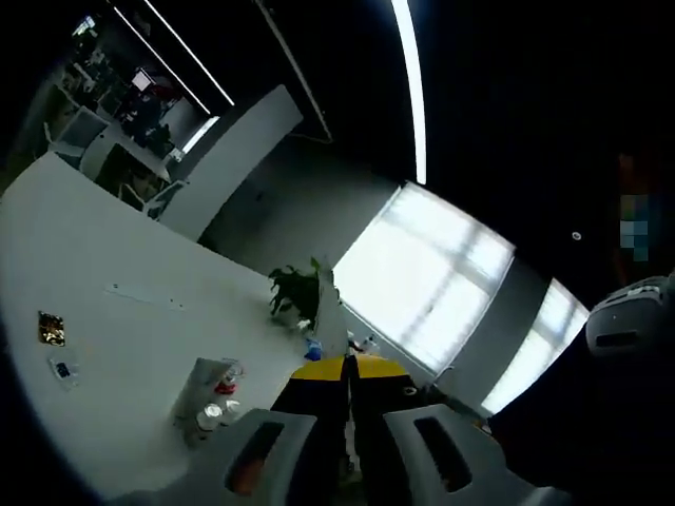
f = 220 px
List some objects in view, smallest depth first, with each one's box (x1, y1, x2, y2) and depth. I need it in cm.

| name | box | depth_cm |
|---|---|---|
| white bottle | [219, 400, 240, 426] | 23.6 |
| green potted plant | [269, 257, 321, 330] | 103.7 |

